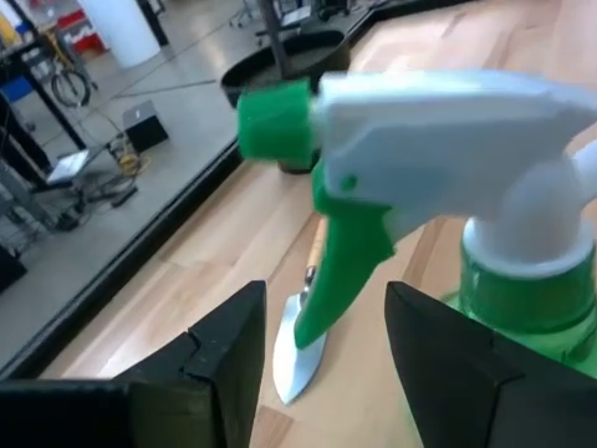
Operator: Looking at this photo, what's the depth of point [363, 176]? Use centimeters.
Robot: Looks like 8.5 centimeters.
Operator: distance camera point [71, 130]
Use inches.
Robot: Estimated at 129.3 inches.
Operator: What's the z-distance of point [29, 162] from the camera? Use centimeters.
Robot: The camera is 295.2 centimeters from point [29, 162].
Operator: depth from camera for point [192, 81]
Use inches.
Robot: That's 160.7 inches.
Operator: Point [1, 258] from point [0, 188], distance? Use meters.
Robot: Somewhere around 0.648 meters.
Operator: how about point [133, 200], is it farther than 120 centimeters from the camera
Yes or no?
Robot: Yes.
